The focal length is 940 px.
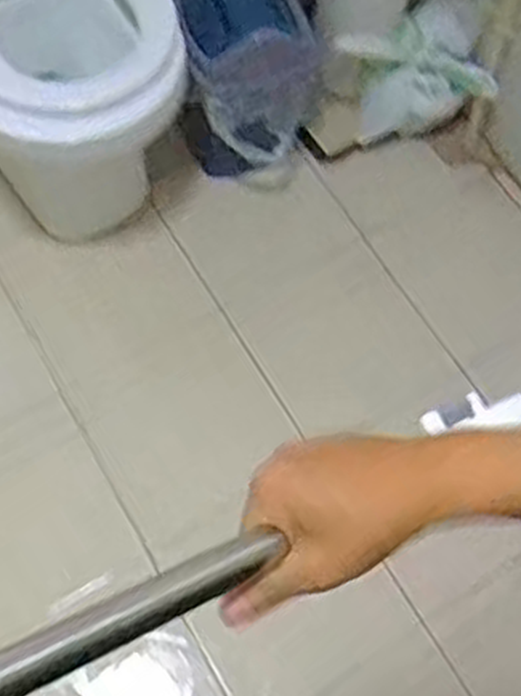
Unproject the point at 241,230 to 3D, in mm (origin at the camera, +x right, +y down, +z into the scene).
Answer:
(-33, -206, 1623)

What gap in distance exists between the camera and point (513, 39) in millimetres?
1398

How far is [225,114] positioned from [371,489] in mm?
1055

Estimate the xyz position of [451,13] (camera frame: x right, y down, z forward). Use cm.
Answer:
(30.0, -52.5, 142.9)

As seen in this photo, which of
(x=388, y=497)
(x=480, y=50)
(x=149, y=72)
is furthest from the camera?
(x=480, y=50)

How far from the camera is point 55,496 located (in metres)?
1.395

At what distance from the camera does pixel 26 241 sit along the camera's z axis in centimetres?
150.5

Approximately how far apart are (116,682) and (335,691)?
0.295 meters

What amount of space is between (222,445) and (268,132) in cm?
48.6

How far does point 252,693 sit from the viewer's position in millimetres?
1300

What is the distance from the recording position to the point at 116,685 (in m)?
1.300

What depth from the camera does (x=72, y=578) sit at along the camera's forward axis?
1351 millimetres

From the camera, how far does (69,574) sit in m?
1.353

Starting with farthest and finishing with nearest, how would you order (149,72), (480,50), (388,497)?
(480,50) → (149,72) → (388,497)

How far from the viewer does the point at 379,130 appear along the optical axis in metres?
1.617

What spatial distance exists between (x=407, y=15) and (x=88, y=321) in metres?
0.705

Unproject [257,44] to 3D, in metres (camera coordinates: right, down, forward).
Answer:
(-0.005, -0.445, 1.343)

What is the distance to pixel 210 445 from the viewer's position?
1.412 m

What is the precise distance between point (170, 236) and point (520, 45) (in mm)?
628

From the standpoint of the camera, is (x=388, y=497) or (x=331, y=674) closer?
(x=388, y=497)

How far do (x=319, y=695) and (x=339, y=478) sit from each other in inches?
36.76

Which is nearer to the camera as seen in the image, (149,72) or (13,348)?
(149,72)
